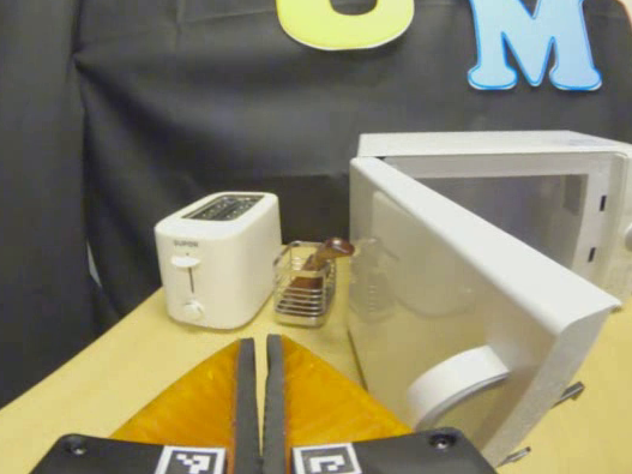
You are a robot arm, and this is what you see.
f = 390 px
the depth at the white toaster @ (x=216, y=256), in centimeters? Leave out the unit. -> 48.2
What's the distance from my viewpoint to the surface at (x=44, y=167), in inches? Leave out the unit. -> 26.0
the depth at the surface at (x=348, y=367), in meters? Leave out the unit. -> 0.456
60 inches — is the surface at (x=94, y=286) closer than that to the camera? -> yes
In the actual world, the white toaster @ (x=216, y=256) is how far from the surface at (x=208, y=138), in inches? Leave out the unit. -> 15.7
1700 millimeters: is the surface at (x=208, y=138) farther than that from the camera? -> no
